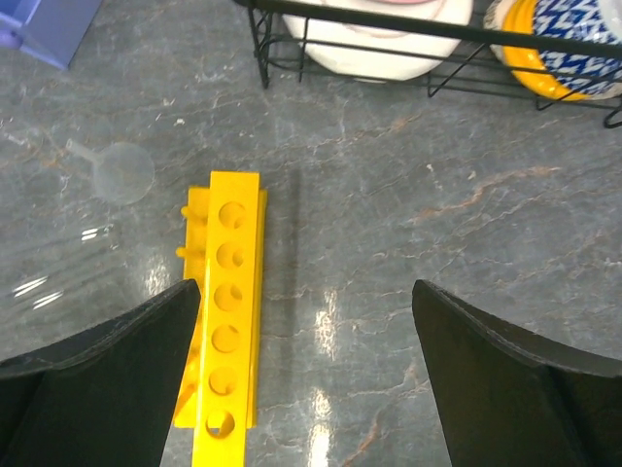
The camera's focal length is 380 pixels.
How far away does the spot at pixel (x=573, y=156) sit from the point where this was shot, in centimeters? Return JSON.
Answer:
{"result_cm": 41.9}
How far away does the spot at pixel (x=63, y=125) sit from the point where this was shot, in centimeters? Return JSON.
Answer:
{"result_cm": 38.5}
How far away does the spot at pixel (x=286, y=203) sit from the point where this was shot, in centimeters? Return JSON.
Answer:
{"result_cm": 39.3}
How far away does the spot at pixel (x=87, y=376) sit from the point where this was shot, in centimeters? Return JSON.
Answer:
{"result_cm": 7.5}
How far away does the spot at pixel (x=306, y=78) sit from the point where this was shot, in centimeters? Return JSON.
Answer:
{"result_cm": 40.6}
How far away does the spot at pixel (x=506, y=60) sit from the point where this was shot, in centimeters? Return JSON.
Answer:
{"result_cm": 37.8}
